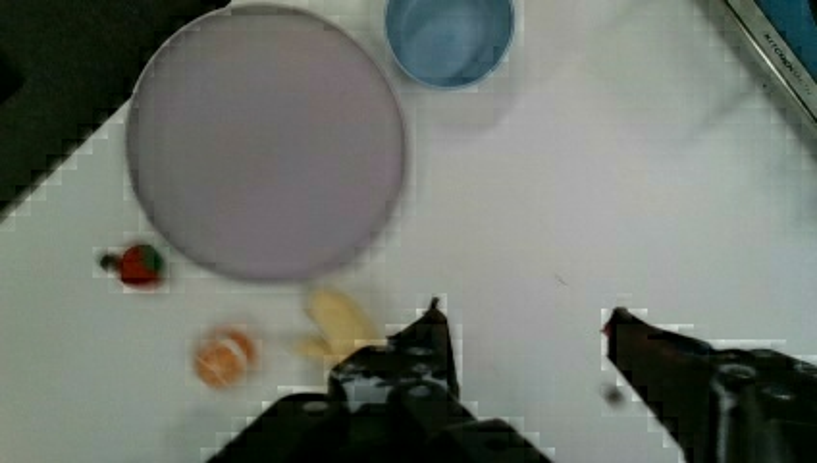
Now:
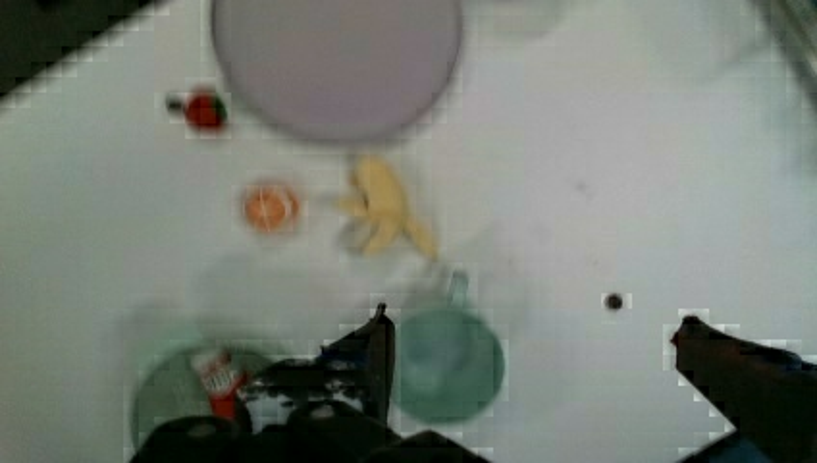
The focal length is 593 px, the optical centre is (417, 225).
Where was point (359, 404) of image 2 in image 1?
on the gripper
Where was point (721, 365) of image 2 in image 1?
on the gripper
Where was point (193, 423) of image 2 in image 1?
on the gripper
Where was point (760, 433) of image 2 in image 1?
on the gripper
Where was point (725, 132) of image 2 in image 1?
out of view
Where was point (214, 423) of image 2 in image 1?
on the gripper
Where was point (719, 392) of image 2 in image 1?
on the gripper
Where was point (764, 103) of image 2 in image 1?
out of view
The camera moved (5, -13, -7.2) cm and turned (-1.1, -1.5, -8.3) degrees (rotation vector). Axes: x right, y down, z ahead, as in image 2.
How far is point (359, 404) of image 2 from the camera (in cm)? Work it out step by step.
Match in image 1: it moves with the camera, so can't triangulate
Depth ~ 11.1 cm
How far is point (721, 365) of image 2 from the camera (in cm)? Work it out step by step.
Match in image 1: it moves with the camera, so can't triangulate
Depth ~ 14.8 cm
